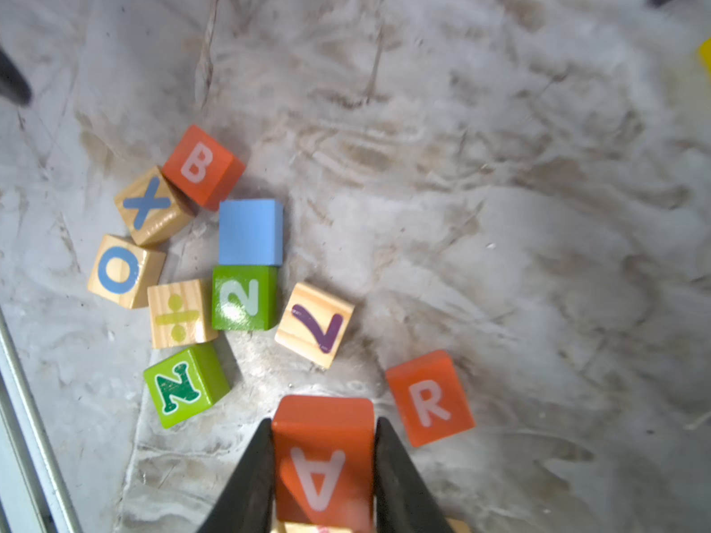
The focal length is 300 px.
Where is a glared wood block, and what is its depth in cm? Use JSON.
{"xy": [126, 267], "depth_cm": 15.7}
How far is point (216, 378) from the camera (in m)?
0.15
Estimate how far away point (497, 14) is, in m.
0.15
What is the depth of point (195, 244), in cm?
16.7
